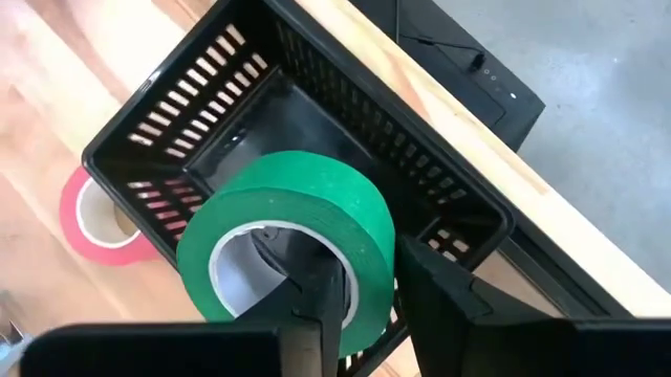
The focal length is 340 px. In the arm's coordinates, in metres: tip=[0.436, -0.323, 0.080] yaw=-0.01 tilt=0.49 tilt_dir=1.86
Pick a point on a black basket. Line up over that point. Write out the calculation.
Black basket: at (189, 132)
Where the gripper would land: (373, 245)
Offset right in the image: about -0.103 m
Offset up in the image: about 0.057 m
Image right, in the arm's axes = (cos(yaw), sin(yaw)) = (cos(-0.01), sin(-0.01)) = (1.000, -0.010)
Image up, in the arm's axes = (-sin(yaw), cos(yaw)) = (0.010, 1.000)
Move = offset right * image right + offset up * image up = -0.103 * (1.000, -0.010) + 0.057 * (0.010, 1.000) = (-0.102, 0.058) m
New position = tip + move = (0.436, -0.323) + (-0.102, 0.058) = (0.334, -0.265) m
Length of the move = sqrt((-0.102)^2 + 0.058^2) = 0.117 m
Lined up before moving (within 0.02 m)? 0.117 >= 0.02, so no
